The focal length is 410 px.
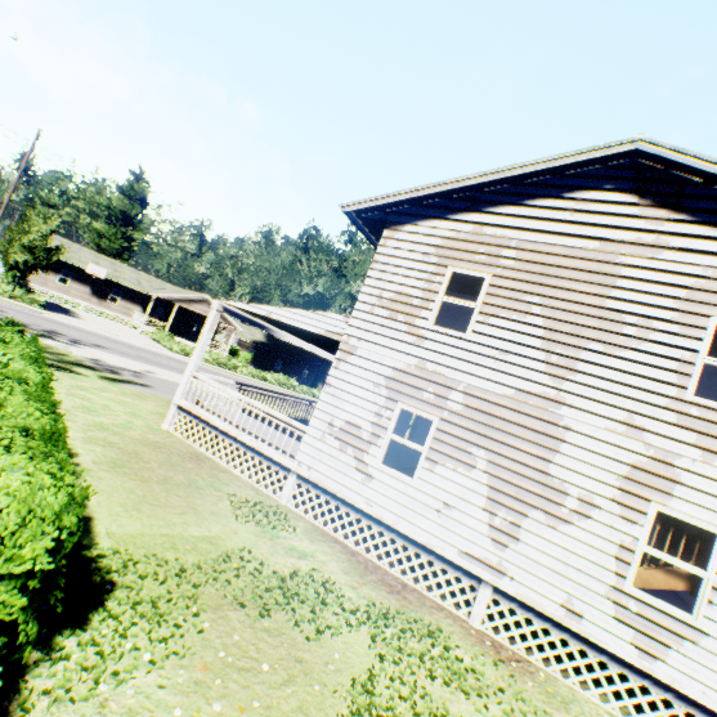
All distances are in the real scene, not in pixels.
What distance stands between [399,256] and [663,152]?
5655 millimetres

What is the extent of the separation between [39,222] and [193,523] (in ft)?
106

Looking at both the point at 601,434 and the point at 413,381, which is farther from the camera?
the point at 413,381

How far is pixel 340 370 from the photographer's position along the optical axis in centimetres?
1072

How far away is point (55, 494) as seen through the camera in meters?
3.65

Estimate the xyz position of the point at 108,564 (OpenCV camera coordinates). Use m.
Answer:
(-3.39, 2.78, 5.52)

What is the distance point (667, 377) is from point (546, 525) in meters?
3.53

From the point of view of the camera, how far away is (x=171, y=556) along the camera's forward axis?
6389 millimetres

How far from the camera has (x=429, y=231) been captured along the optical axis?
10513 millimetres

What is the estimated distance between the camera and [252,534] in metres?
8.23

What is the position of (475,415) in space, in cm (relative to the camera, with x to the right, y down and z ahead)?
(252, 121, 910)

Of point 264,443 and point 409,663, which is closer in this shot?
point 409,663

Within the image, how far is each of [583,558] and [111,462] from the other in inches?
379

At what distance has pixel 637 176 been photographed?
8760 millimetres

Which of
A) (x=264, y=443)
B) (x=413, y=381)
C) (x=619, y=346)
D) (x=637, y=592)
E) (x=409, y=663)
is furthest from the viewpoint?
(x=264, y=443)

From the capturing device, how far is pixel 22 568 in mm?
3099

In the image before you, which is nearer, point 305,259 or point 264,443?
point 264,443

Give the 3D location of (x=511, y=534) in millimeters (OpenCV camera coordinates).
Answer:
(2980, 3438, 8343)

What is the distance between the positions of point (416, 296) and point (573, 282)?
3.40 meters

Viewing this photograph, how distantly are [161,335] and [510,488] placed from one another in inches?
1554

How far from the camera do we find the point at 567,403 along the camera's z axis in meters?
8.43

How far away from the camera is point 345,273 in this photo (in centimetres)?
5232

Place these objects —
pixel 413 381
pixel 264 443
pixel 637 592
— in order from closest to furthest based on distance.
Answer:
pixel 637 592 → pixel 413 381 → pixel 264 443
